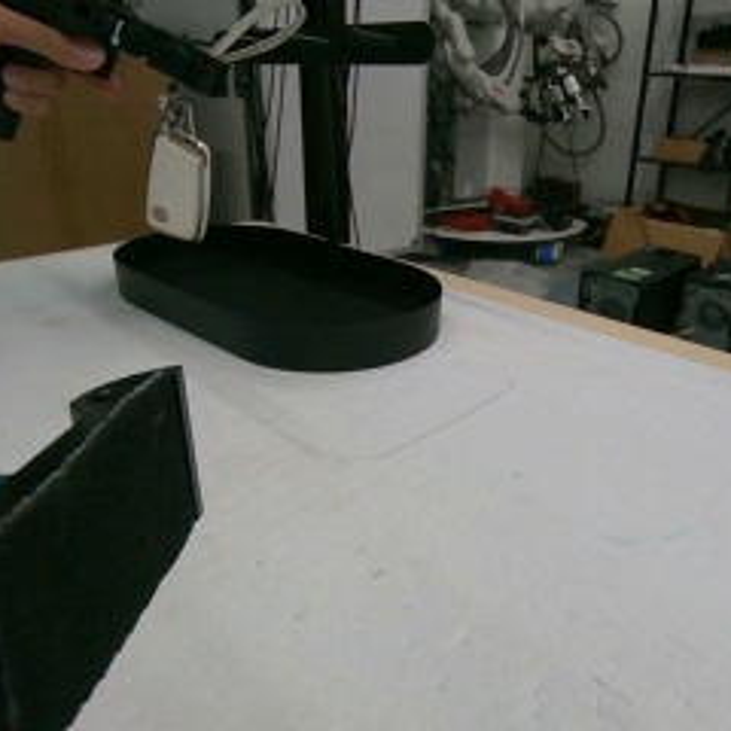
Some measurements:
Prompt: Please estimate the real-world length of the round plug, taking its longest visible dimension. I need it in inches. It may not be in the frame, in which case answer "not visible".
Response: not visible

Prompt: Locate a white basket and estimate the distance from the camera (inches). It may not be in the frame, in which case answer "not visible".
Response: not visible

